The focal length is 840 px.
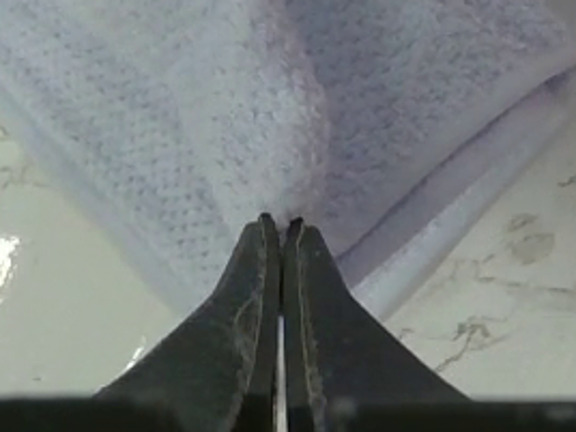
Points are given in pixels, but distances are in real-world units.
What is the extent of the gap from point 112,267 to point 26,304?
0.04 m

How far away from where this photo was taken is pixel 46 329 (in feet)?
1.00

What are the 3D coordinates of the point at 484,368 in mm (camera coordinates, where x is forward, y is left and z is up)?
(229, -53, -40)

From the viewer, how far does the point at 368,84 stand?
20.6 centimetres

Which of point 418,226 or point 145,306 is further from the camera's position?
point 145,306

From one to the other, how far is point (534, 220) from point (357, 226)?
46mm

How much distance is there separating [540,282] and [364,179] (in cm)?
5.4

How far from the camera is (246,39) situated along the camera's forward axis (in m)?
0.17

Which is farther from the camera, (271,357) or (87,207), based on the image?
(87,207)

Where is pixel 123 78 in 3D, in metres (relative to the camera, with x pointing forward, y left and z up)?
(0.254, 0.050, 0.042)

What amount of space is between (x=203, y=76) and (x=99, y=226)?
0.404ft

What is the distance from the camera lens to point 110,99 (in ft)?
0.85

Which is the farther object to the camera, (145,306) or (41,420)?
(145,306)

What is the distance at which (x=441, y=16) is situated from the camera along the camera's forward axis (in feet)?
0.65

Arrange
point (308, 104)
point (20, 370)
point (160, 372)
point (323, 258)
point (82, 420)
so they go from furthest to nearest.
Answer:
1. point (20, 370)
2. point (308, 104)
3. point (323, 258)
4. point (160, 372)
5. point (82, 420)

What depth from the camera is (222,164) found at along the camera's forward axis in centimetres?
16.2

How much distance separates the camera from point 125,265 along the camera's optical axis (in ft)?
0.92

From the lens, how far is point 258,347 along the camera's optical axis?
0.09m

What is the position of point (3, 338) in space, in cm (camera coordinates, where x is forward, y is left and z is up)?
(31.7, 10.5, -4.5)

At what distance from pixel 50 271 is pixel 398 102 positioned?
0.15m

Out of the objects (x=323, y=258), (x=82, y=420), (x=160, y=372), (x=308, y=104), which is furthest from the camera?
(x=308, y=104)

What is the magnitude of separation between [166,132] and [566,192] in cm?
11.6

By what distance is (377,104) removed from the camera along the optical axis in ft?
0.67
